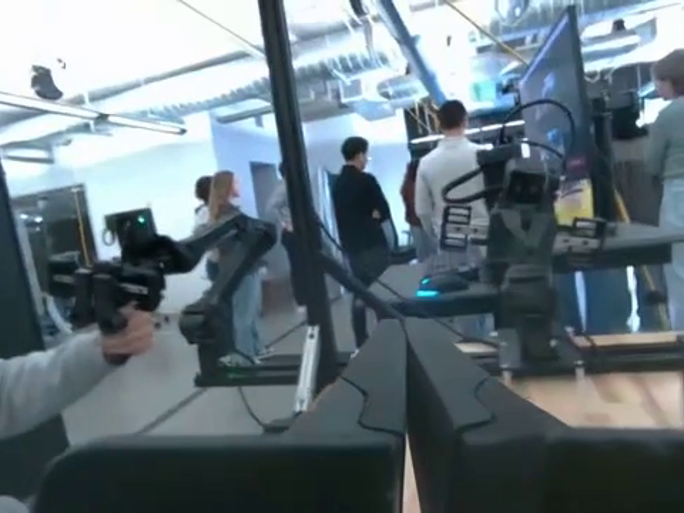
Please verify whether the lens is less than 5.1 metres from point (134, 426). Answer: Yep
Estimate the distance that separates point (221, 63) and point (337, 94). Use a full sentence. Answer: The direct distance between point (221, 63) and point (337, 94) works out to 1.14 metres.
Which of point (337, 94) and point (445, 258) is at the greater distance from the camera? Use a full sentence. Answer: Of the pair point (337, 94) and point (445, 258), the one farther out is point (337, 94).
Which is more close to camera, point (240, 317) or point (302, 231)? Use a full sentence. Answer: Checking point (240, 317) against point (302, 231), the one with less depth is point (302, 231).
